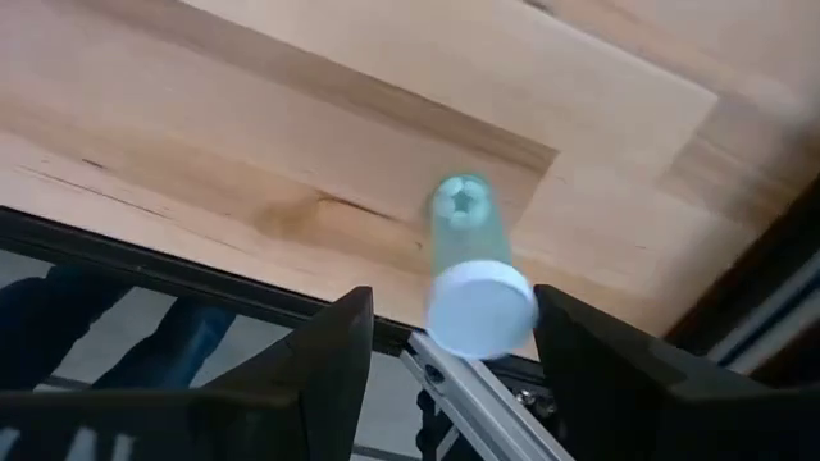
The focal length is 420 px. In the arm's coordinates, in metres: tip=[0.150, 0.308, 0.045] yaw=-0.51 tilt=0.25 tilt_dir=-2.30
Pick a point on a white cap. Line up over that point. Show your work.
White cap: at (481, 307)
Spot straight below the gripper: (458, 300)
Error right in the picture ≈ 0.005 m
Error up in the picture ≈ 0.008 m
Picture right, in the arm's axes = (cos(yaw), sin(yaw)) = (cos(-0.51), sin(-0.51)) = (0.873, -0.488)
Picture up, in the arm's axes = (-sin(yaw), cos(yaw)) = (0.488, 0.873)
Move = error right × picture right + error up × picture up = 0.005 × (0.873, -0.488) + 0.008 × (0.488, 0.873) = (0.008, 0.005) m
Target = tip + move = (0.150, 0.308) + (0.008, 0.005) = (0.158, 0.313) m
Distance to move = √(0.008² + 0.005²) = 0.009 m
Lined up before moving (within 0.02 m)? 0.009 < 0.02, so yes
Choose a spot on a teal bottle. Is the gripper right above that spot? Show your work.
Teal bottle: at (464, 223)
Spot straight below the gripper: (458, 300)
Error right in the picture ≈ 0.002 m
Error up in the picture ≈ 0.007 m
Picture right, in the arm's axes = (cos(yaw), sin(yaw)) = (cos(-0.51), sin(-0.51)) = (0.873, -0.488)
Picture up, in the arm's axes = (-sin(yaw), cos(yaw)) = (0.488, 0.873)
Move = error right × picture right + error up × picture up = 0.002 × (0.873, -0.488) + 0.007 × (0.488, 0.873) = (0.005, 0.005) m
Target = tip + move = (0.150, 0.308) + (0.005, 0.005) = (0.155, 0.313) m
Distance to move = √(0.005² + 0.005²) = 0.007 m
Lined up (within 0.02 m)? 0.007 < 0.02, so yes
